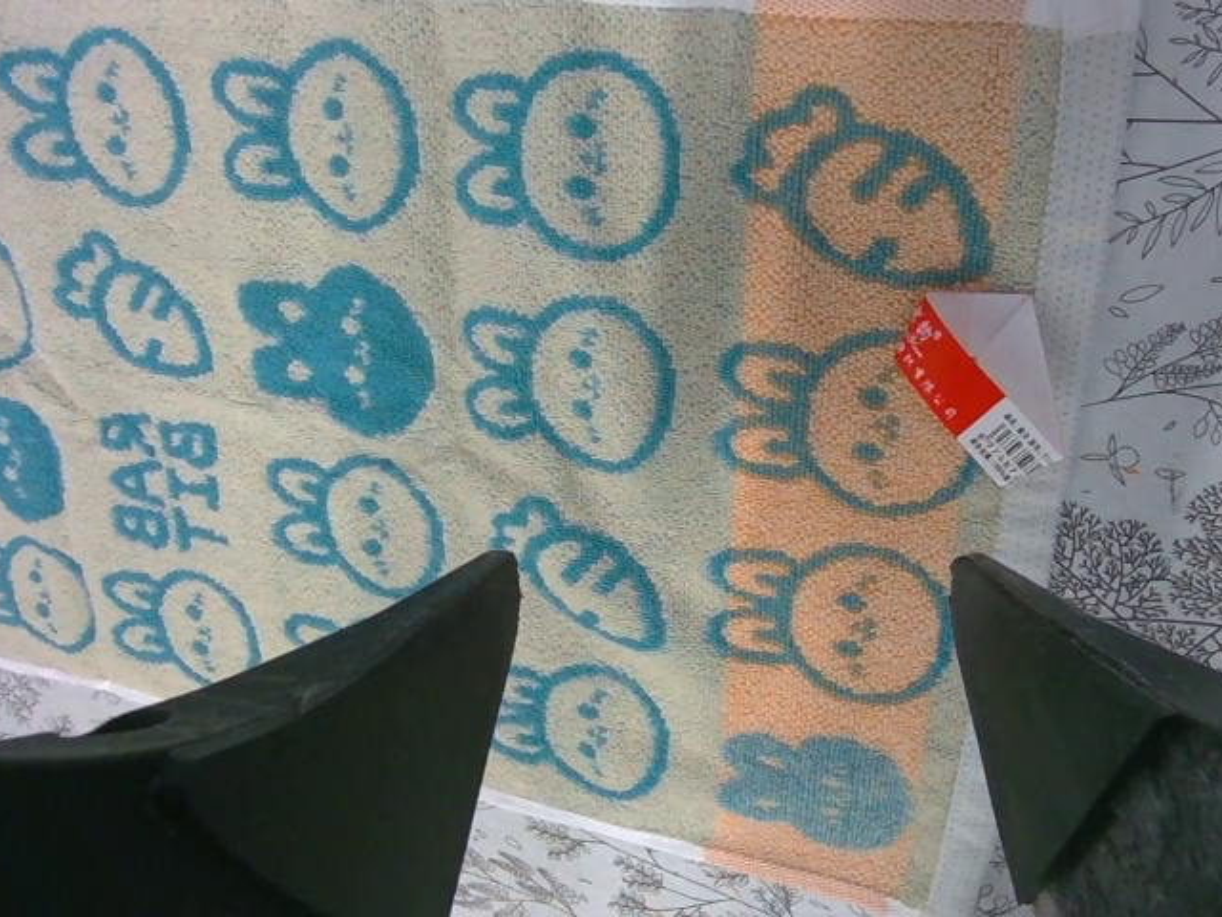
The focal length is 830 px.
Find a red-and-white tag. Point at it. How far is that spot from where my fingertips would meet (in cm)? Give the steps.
Where the fingertips would meet: at (732, 565), depth ≈ 14.9 cm
Red-and-white tag: at (974, 383), depth ≈ 19.1 cm
Ahead = object depth − fingertip depth = 19.1 − 14.9 = 4.2 cm
Right of the fingertips ≈ 5.6 cm
Down from the fingertips ≈ -3.7 cm
Straight-line distance = √(ahead² + right² + down²) = √(4.2² + 5.6² + (-3.7)²) = 7.9 cm
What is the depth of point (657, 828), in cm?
27.9
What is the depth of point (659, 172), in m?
0.213
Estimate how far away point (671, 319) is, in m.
0.224
